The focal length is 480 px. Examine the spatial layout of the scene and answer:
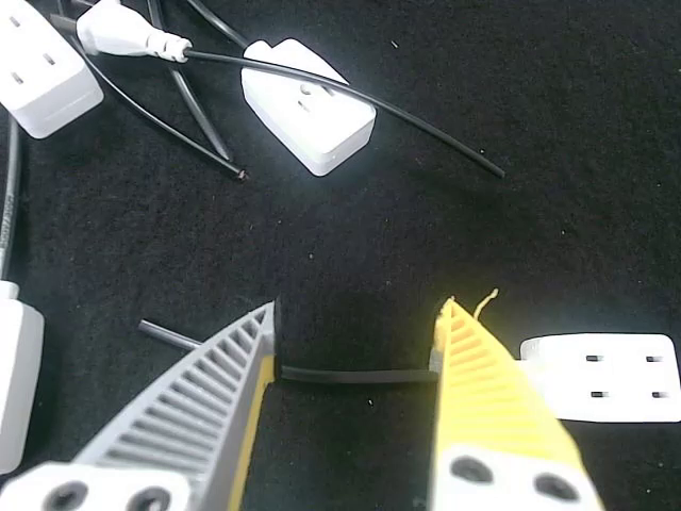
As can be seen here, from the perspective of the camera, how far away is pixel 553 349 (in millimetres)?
165

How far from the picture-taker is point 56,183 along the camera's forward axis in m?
0.174

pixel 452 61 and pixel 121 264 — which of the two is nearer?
pixel 121 264

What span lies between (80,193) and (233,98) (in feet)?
0.223

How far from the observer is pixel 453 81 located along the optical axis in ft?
0.705

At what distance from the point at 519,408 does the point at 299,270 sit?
4.02 inches

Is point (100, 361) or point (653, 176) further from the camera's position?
point (653, 176)

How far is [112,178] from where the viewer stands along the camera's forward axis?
0.177m

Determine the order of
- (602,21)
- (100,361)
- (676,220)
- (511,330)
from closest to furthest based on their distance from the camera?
(100,361) < (511,330) < (676,220) < (602,21)

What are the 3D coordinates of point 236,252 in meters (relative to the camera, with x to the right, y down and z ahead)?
(-0.033, 0.002, 0.175)

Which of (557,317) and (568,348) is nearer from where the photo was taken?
(568,348)

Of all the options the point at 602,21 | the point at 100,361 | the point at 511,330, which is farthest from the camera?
the point at 602,21

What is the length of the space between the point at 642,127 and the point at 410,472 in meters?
0.184

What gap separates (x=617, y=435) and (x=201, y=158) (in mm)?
183

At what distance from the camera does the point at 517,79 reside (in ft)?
0.722

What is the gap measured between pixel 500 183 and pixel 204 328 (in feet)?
0.428

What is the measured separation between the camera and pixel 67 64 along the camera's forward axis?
0.160 metres

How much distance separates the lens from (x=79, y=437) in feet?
0.493

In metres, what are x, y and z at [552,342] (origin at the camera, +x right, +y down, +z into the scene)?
(0.077, 0.032, 0.167)

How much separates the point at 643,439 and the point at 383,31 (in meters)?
0.194

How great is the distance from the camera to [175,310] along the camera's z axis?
0.544ft

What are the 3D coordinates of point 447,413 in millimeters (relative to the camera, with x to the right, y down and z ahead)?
(22, 31, 90)

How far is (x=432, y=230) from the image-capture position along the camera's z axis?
0.189 metres
